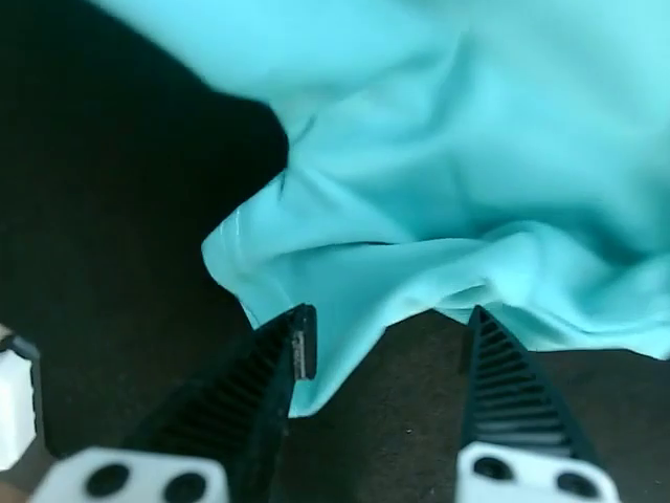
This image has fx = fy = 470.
The image puts the spot at pixel <110, 125> at a depth of 16.4 centimeters.
In camera coordinates, the spot at pixel <629, 484> has a depth of 23.4 centimeters.
The spot at pixel <98, 409> has a depth from the camera of 21.7 centimeters.
The z-distance from the camera to the spot at pixel <102, 163> is 16.9 centimeters.
Measured from the camera, the spot at pixel <116, 163> is 16.9 centimeters away.
The spot at pixel <587, 389> sits 20.6 centimeters from the camera.
The spot at pixel <265, 341> appears at a camera distance of 11.4 centimeters.
